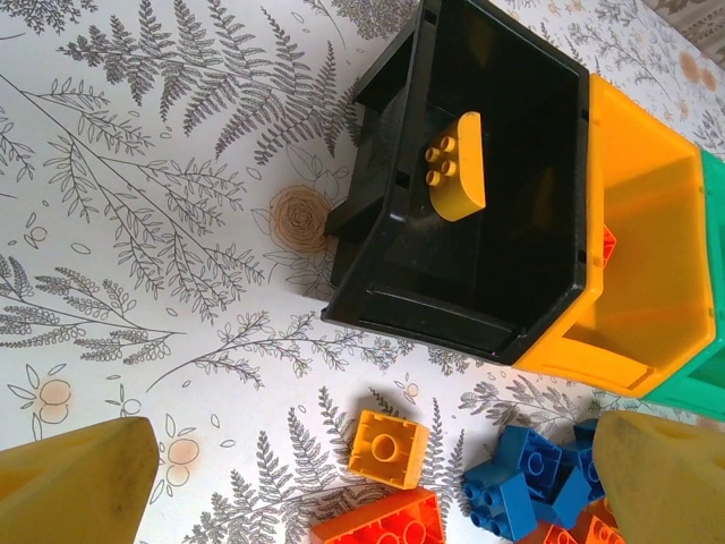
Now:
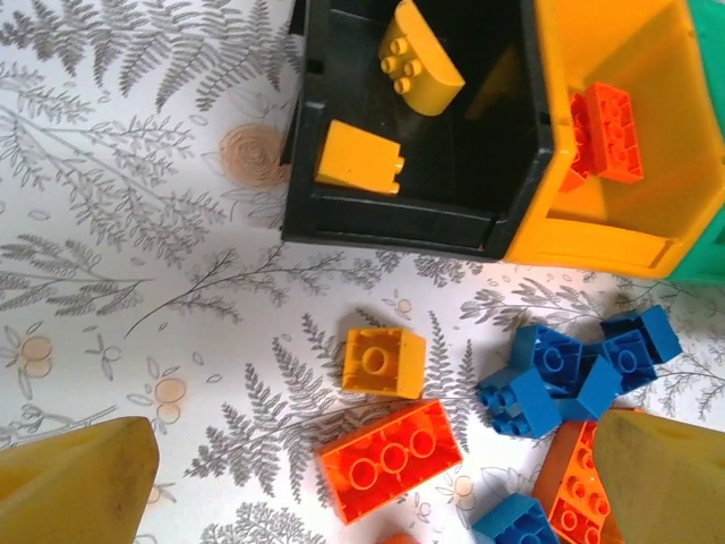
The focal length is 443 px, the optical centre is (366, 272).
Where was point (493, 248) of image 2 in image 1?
[506, 356]
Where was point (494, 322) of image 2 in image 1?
[486, 415]
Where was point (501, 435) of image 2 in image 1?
[477, 527]
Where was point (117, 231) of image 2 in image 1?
[156, 277]
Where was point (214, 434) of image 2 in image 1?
[219, 501]
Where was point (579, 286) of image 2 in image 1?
[562, 388]
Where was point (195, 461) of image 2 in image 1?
[196, 528]
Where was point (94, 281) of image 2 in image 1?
[125, 327]
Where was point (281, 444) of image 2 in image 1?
[280, 517]
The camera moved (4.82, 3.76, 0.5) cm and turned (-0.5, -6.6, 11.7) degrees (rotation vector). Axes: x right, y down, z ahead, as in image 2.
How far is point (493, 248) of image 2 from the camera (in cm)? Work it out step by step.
In image 1: (506, 356)
Lens distortion: small
Without the rotation = (506, 356) rotated by (0.5, 6.6, -11.7) degrees = (579, 319)
Disparity in x = 579 - 493 = 86 px
Pixels from centre = 579 - 366 = 213 px
Depth = (focal length * move right - pixels from centre * move ahead) / disparity = (443 * 4.82 - 213 * 0.5) / 86 = (2135.26 - 106.5) / 86 = 2028.76 / 86 = 23.6 cm
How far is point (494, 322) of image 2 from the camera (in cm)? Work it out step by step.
In image 1: (486, 415)
Lens distortion: small
Without the rotation = (486, 415) rotated by (0.5, 6.6, -11.7) degrees = (570, 383)
Disparity in x = 570 - 494 = 76 px
Pixels from centre = 570 - 366 = 204 px
Depth = (focal length * move right - pixels from centre * move ahead) / disparity = (443 * 4.82 - 204 * 0.5) / 76 = (2135.26 - 102) / 76 = 2033.26 / 76 = 26.8 cm
